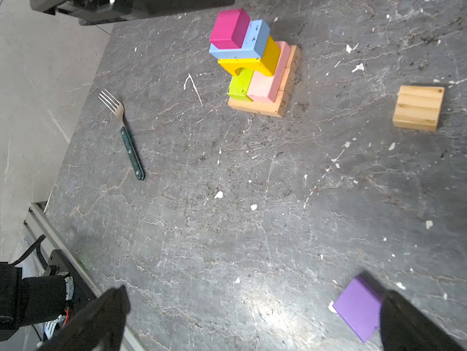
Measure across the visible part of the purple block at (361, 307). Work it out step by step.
True size ~ 3.0 cm
Opposite edges: (347, 324), (375, 292)
Size in pixels = sqrt((375 - 347)**2 + (324 - 292)**2) = 43 px
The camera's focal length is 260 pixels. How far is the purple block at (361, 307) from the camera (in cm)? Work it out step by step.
Depth = focal length * true size / size in pixels = 260 * 3.0 / 43 = 18.1 cm
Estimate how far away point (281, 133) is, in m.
0.282
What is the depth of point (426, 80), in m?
0.216
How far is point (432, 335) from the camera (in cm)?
7.0
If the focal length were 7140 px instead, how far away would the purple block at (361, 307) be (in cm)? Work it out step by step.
Depth = focal length * true size / size in pixels = 7140 * 3.0 / 43 = 498.1 cm
